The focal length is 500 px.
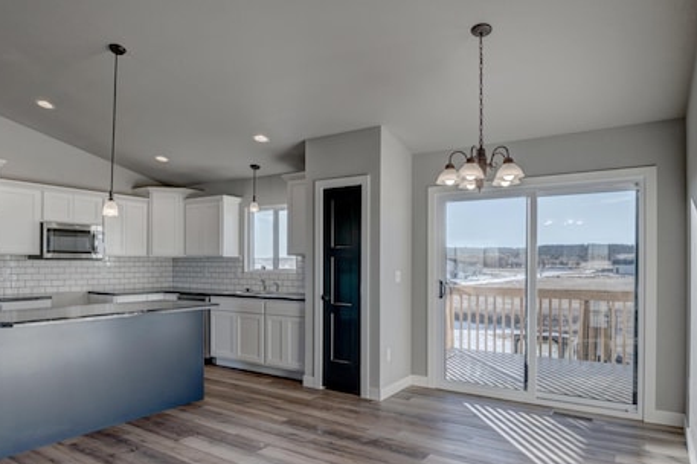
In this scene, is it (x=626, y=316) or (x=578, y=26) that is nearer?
(x=578, y=26)

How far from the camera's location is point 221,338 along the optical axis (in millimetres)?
6113

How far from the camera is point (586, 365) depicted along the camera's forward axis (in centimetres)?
468

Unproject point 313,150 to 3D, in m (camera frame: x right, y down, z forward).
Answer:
(-0.38, -0.85, 5.30)

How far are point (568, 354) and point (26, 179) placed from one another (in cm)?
628

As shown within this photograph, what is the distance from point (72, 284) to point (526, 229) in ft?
17.9

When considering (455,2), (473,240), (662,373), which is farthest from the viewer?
(473,240)

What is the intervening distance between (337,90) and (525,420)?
3169 mm

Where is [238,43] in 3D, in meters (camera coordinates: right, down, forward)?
(-0.82, -1.38, 3.71)

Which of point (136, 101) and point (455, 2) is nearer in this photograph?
point (455, 2)

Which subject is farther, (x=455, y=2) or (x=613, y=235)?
(x=613, y=235)

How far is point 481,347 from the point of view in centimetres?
514

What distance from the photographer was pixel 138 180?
281 inches

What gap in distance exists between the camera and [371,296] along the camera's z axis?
4832 millimetres

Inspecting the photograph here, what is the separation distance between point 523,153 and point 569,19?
6.08 ft

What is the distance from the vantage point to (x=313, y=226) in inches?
205

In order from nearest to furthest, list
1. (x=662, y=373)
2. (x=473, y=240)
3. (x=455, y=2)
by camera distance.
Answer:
(x=455, y=2)
(x=662, y=373)
(x=473, y=240)

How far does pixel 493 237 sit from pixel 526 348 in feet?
3.66

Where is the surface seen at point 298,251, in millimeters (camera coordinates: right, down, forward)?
(-584, 223, 5640)

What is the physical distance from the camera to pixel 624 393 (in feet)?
14.8

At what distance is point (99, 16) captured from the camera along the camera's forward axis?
11.5 ft

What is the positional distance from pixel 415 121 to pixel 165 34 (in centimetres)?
225

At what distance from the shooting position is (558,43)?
3405mm
